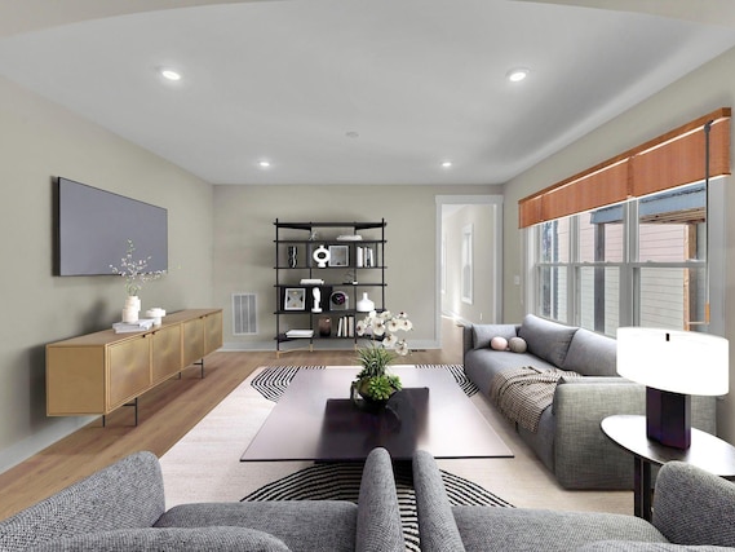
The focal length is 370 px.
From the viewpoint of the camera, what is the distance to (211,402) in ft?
11.2

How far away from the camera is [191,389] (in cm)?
380

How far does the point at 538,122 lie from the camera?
10.2 feet

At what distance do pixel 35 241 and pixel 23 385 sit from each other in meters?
0.98

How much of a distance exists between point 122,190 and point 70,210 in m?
0.76

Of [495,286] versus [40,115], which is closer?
[40,115]

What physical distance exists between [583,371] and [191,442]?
296 centimetres

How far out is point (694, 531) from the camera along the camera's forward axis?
104 cm

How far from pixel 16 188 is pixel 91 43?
3.73 feet

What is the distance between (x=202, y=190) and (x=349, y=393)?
12.7 feet

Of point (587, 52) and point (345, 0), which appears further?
point (587, 52)

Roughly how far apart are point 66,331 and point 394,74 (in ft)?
10.0

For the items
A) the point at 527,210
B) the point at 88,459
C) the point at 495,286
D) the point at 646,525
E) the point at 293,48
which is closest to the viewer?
the point at 646,525

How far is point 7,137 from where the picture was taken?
2.39 metres

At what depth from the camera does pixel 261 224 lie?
17.9 ft

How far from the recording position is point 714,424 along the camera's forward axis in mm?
2100

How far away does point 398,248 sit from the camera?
5.51 meters

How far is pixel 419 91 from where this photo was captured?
255 centimetres

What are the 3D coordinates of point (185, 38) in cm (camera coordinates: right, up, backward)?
(-97, 127, -197)

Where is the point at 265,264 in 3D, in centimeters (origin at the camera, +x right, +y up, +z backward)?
(-151, 17, -548)

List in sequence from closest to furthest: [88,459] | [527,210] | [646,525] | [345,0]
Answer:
[646,525]
[345,0]
[88,459]
[527,210]

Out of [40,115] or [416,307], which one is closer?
[40,115]

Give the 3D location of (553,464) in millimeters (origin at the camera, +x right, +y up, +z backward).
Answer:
(1086, -1099, -2134)
